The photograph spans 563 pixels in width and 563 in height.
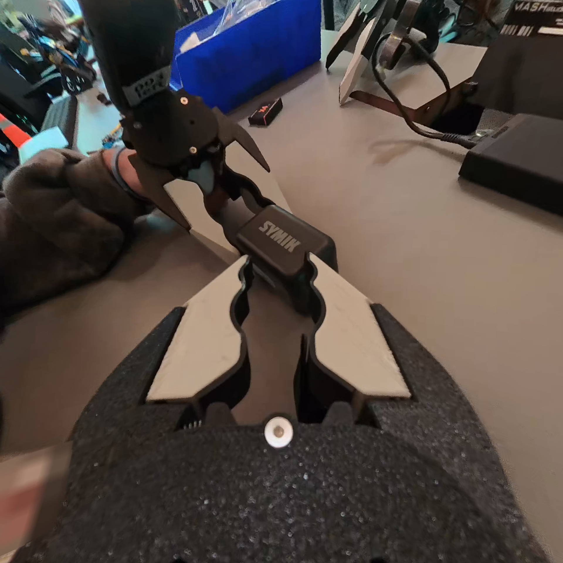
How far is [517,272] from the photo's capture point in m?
0.17

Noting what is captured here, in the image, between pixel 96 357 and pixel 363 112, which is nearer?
pixel 96 357

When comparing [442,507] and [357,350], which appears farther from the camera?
[357,350]

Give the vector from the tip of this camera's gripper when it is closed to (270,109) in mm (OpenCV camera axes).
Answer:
(-18, -266, 234)

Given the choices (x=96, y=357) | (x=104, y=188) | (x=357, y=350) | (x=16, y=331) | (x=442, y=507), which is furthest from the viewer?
(x=16, y=331)

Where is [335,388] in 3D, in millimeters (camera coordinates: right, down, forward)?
(15, 31, 68)

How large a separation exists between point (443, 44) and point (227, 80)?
35.6 cm

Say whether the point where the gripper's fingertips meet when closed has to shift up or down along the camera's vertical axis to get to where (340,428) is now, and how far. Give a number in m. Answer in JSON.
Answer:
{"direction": "down", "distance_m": 0.047}

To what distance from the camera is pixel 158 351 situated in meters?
0.07

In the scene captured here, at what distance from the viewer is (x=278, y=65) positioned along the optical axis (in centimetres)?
44.5

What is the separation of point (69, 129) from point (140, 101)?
763 mm

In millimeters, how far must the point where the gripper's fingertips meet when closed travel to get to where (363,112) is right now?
314

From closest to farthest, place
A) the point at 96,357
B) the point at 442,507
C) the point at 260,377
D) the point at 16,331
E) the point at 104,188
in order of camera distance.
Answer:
the point at 442,507 < the point at 260,377 < the point at 96,357 < the point at 104,188 < the point at 16,331

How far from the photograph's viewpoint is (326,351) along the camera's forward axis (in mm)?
75

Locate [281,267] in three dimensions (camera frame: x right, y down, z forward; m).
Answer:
(0.000, -0.009, 0.157)

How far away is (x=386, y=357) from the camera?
0.239 ft

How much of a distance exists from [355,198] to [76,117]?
40.12 inches

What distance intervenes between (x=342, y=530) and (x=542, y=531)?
0.15 m

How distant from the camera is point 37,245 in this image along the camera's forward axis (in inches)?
11.05

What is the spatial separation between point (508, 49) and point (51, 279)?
612 millimetres

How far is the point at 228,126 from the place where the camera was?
208 mm

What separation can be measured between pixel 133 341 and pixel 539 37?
0.53 metres

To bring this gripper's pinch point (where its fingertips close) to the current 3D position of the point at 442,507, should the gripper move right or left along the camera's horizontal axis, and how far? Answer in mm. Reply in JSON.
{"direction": "right", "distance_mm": 29}

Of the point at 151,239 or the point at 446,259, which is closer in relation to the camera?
the point at 446,259

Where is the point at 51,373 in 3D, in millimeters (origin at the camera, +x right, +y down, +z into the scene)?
(-235, 94, 242)

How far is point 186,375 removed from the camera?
0.222ft

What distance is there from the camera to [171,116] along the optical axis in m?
0.19
